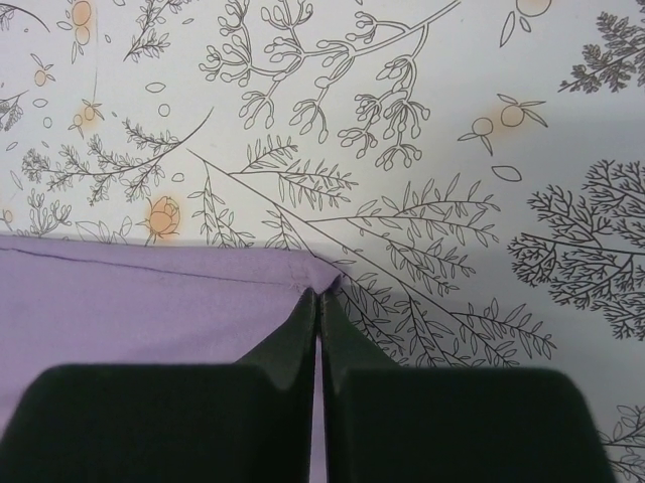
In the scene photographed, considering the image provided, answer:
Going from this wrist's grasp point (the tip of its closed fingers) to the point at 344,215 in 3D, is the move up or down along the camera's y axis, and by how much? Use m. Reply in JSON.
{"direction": "up", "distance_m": 0.030}

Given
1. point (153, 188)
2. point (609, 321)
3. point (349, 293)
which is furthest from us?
point (153, 188)

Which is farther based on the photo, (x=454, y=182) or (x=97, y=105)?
(x=97, y=105)

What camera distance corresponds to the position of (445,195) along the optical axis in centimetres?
13.3

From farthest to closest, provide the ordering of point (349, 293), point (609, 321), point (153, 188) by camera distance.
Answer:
point (153, 188) > point (349, 293) > point (609, 321)

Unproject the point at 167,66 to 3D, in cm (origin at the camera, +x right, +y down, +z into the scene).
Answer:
(-6.7, -7.8, 17.1)

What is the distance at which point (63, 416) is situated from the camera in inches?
1.23

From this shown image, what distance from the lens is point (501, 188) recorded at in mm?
126

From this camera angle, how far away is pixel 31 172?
0.698 ft

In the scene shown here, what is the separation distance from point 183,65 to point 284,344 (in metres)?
0.135

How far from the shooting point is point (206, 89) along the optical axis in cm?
16.4

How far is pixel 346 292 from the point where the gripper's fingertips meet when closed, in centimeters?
1.0

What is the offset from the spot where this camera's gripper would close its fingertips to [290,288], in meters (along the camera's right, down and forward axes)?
(-0.011, -0.002, 0.009)

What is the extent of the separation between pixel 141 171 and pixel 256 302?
83 mm

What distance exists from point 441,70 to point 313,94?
0.046 metres

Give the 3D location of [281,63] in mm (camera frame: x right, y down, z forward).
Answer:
(-16, -69, 150)

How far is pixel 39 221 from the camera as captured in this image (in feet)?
0.704

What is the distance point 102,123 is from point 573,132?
197mm

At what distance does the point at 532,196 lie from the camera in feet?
0.403

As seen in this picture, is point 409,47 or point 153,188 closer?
point 409,47

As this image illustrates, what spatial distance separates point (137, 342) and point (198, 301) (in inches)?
1.79

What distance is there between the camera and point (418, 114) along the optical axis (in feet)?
0.437

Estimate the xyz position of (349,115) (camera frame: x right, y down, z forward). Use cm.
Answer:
(0.9, -4.7, 14.2)

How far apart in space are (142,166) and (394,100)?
11.8cm

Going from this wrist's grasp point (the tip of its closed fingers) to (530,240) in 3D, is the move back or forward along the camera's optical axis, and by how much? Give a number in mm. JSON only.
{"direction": "back", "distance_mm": 25}

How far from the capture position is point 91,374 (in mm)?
33
